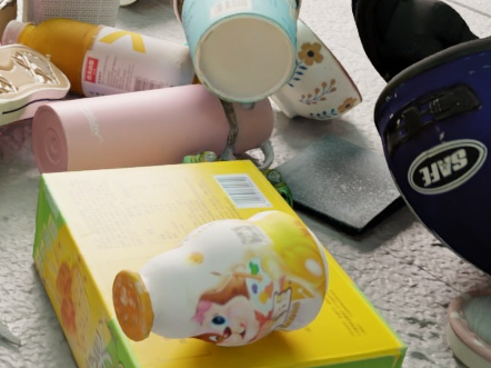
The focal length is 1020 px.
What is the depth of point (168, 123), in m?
0.782
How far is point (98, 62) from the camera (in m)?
0.892
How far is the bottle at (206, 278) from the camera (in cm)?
51.8
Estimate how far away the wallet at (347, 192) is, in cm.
82.8
